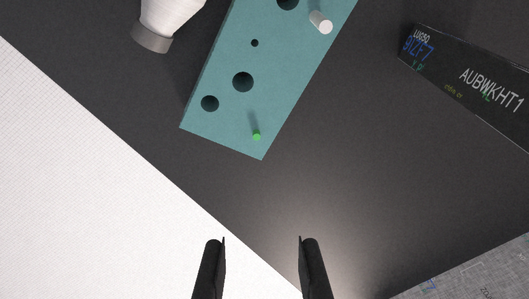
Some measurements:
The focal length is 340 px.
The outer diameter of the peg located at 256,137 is 0.3 inches.
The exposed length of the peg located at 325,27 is 1.4 inches.
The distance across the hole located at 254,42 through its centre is 0.2 inches.
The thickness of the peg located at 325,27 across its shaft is 0.4 inches.
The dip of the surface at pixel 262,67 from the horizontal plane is 0°.
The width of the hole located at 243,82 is 0.7 inches.
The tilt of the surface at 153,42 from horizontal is 14°.
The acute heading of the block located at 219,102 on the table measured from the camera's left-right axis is 62°.
